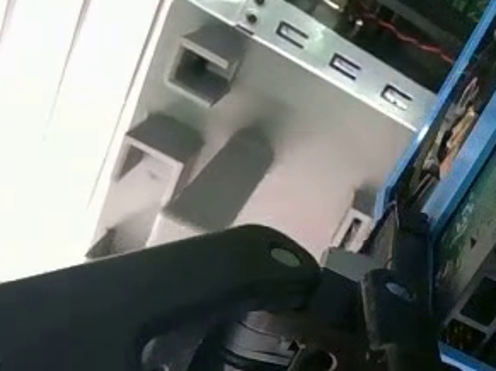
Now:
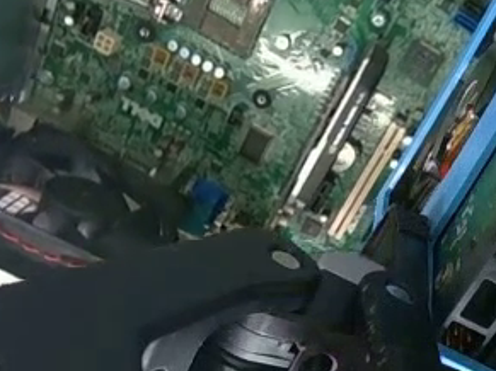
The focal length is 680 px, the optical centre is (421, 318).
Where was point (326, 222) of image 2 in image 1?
out of view
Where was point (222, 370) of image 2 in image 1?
on the gripper
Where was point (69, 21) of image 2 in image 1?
out of view
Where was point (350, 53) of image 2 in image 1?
out of view
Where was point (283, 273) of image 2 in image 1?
on the gripper
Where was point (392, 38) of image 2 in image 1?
out of view
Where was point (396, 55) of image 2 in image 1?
out of view
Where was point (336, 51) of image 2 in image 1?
out of view
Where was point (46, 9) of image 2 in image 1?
out of view
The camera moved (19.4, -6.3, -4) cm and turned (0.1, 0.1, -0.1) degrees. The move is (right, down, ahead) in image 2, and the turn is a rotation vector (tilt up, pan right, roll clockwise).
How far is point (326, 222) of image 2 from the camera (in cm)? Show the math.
Same point in image 1: out of view, so can't triangulate
Depth ≈ 44.4 cm
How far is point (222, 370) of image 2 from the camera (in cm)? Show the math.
Same point in image 1: it moves with the camera, so can't triangulate
Depth ≈ 10.4 cm
